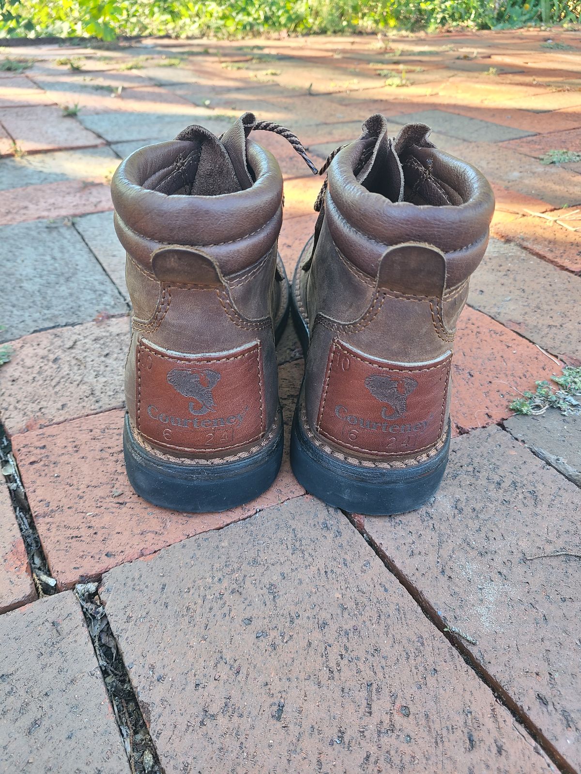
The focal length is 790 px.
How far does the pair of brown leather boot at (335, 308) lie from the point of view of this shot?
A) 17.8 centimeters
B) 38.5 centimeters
B
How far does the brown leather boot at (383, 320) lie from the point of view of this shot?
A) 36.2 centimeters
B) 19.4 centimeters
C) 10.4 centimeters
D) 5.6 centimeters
A
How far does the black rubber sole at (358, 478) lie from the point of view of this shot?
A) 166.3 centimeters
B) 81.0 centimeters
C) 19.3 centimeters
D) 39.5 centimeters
D
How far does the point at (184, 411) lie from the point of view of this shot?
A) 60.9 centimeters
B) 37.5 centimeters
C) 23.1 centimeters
B
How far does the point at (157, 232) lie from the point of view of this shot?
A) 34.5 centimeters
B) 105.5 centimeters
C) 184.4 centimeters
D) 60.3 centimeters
A
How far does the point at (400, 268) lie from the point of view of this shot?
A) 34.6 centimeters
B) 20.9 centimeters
A
